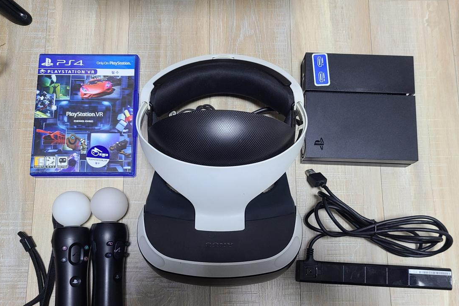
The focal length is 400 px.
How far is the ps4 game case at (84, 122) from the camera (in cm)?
54.3
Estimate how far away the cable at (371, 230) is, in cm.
51.7
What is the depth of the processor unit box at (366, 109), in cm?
53.7
